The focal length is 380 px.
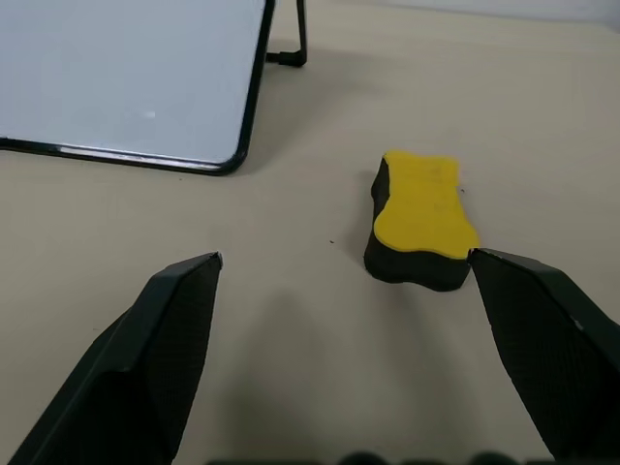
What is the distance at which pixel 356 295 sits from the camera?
0.467 feet

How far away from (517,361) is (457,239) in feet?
0.21

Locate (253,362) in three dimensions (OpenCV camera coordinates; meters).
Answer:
(-0.016, 0.040, 0.118)

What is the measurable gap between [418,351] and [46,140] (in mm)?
193

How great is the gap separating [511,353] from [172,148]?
0.531 ft

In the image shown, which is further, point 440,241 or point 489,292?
point 440,241

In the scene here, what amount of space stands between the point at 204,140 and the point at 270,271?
77 mm

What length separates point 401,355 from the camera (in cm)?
12.5

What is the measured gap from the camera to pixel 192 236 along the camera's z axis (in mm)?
157

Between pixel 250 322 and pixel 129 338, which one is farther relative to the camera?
pixel 250 322

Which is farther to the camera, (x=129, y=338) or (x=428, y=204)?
(x=428, y=204)

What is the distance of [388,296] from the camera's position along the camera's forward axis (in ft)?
0.47

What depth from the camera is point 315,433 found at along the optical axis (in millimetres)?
105

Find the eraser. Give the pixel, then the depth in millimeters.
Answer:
(421, 218), 146 millimeters

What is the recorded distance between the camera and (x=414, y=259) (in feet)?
0.44

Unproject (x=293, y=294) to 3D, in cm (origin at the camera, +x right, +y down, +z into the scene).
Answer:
(-0.4, 2.3, 14.0)

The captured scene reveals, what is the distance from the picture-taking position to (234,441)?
0.10 m

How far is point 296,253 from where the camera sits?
0.509ft
